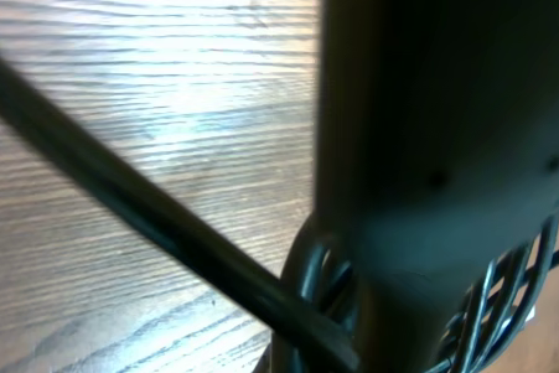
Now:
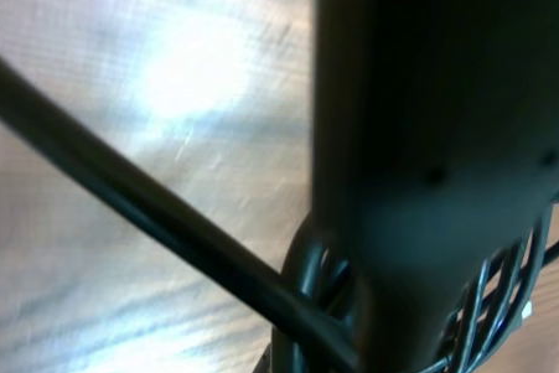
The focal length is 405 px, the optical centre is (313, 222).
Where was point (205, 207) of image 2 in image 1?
[206, 207]
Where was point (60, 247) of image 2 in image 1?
[61, 275]
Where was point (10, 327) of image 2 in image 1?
[29, 365]
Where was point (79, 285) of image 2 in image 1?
[91, 311]
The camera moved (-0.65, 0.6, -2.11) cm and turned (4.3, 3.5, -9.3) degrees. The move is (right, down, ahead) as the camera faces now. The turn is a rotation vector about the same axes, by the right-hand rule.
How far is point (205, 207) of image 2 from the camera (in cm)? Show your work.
Match in image 1: (206, 207)
Lens distortion: small
Without the rotation = (206, 207) rotated by (-4.3, -3.5, 9.3) degrees = (181, 218)
Disparity in x = 181 - 205 = -24 px
Pixels from centre = 181 - 313 = -132 px
Depth = (focal length * move right - pixels from centre * move ahead) / disparity = (405 * (-0.65) - (-132) * (-2.11)) / (-24) = (-263.25 - 278.52) / (-24) = -541.77 / (-24) = 22.6 cm
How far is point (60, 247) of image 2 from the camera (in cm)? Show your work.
Match in image 1: (61, 275)
Lens distortion: small
Without the rotation = (61, 275) rotated by (-4.3, -3.5, 9.3) degrees = (15, 263)
Disparity in x = 15 - 60 = -45 px
Pixels from centre = 15 - 313 = -298 px
Depth = (focal length * move right - pixels from centre * move ahead) / disparity = (405 * (-0.65) - (-298) * (-2.11)) / (-45) = (-263.25 - 628.78) / (-45) = -892.03 / (-45) = 19.8 cm
